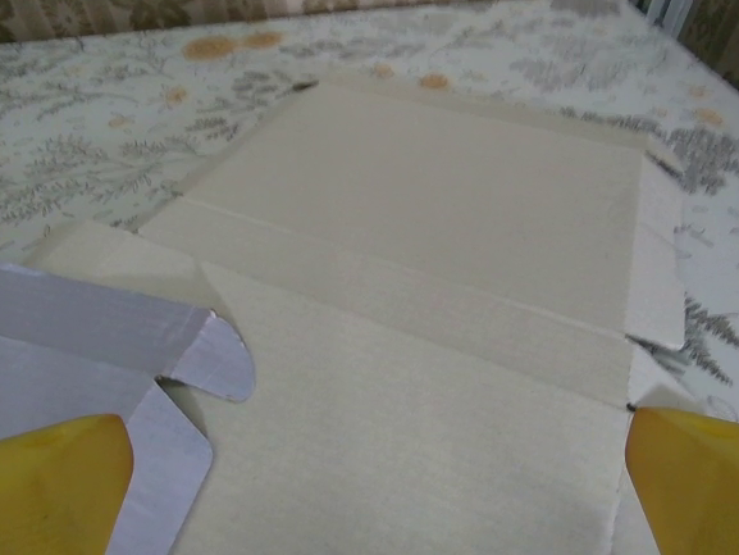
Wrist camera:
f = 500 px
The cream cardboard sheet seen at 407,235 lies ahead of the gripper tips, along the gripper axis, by 124 mm.
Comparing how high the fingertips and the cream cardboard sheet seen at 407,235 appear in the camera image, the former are lower.
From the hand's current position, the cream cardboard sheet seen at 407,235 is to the right.
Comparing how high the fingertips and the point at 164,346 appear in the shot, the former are lower.
